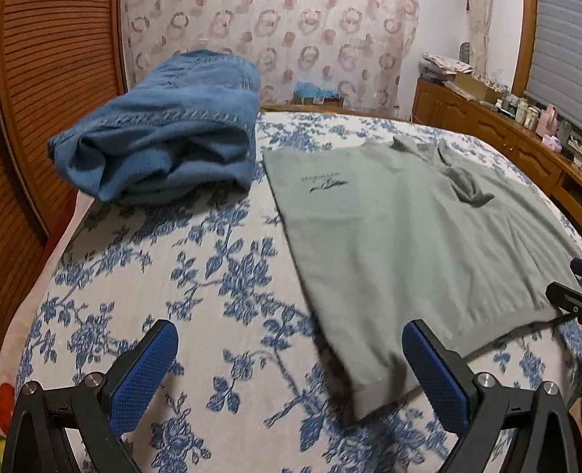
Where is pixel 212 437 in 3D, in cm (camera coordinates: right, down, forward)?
(-3.5, 8.8, 9.1)

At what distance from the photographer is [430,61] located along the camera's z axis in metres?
1.554

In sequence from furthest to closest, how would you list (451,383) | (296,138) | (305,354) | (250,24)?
(250,24) > (296,138) > (305,354) > (451,383)

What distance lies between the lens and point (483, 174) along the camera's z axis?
0.306 metres

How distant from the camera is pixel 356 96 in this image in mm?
1861

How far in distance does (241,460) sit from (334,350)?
6.7 cm

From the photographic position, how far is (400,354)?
0.113m

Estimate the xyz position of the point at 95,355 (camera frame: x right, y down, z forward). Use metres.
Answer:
(-0.110, 0.065, 0.111)

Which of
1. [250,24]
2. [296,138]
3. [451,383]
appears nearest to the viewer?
[451,383]

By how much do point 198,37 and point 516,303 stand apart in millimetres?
2105

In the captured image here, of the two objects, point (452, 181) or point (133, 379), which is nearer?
point (133, 379)

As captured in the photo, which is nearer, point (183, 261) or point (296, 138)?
point (183, 261)

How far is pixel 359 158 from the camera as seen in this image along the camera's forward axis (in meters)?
0.291

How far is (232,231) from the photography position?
0.622 feet

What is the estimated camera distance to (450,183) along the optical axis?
254mm

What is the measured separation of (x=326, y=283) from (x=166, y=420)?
0.115 meters

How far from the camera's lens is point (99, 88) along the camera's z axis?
2.228 ft

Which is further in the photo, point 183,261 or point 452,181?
point 452,181

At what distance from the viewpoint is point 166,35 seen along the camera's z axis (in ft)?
4.488

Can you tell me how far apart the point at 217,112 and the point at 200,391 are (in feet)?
0.617

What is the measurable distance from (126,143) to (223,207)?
0.306ft

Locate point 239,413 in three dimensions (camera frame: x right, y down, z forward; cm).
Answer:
(-2.3, 7.9, 10.2)

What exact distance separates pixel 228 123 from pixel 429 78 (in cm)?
222.8
